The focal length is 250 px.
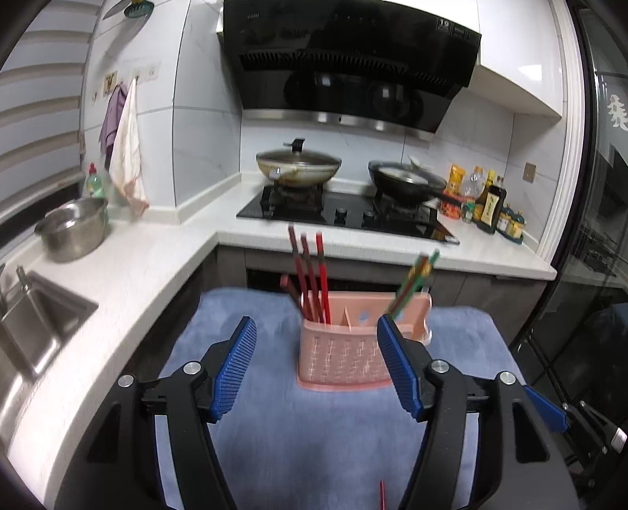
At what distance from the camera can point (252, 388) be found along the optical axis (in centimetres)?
33.0

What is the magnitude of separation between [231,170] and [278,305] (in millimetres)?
812

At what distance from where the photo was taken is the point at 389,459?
23.7 centimetres

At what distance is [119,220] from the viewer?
0.66m

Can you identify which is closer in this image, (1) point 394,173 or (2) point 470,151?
(1) point 394,173

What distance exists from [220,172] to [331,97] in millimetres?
562

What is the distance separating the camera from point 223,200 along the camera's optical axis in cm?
88.8

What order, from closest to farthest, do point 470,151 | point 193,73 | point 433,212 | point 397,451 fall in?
point 397,451, point 193,73, point 433,212, point 470,151

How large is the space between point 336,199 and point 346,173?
21.2cm

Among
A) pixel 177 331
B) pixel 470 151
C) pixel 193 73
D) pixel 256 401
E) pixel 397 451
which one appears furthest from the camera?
pixel 470 151

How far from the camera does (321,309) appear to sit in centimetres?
31.7

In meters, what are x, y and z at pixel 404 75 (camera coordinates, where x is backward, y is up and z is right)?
(-0.709, 0.689, 0.348)

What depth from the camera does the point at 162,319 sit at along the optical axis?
0.42 meters

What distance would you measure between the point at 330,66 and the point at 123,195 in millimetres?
857

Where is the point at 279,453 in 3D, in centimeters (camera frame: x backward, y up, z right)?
(-24.3, -26.2, -4.6)

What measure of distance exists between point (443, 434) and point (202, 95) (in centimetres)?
91.6

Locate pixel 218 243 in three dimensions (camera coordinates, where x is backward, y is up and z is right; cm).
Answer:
(-69.4, 3.3, -28.6)

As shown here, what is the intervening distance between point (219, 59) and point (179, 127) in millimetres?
364

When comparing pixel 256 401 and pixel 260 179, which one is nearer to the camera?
pixel 256 401

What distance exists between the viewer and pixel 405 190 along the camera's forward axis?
798mm

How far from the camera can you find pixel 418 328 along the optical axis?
13.47 inches

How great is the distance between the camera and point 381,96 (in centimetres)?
83.2

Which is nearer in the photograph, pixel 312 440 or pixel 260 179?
pixel 312 440
